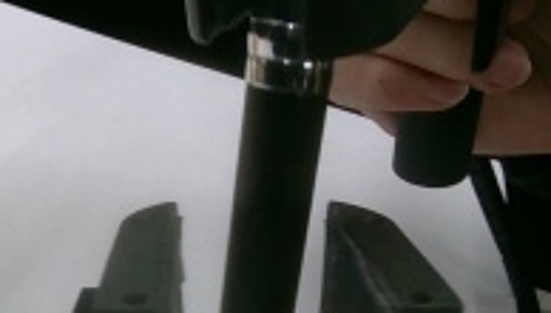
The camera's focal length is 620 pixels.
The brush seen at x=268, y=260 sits 10.4 cm from the camera.
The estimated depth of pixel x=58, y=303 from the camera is 23.6 cm.
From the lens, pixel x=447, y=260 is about 34.9 cm away.
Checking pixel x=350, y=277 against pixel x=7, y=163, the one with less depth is pixel x=350, y=277.
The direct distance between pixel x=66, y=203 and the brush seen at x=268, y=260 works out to 21.9 cm.
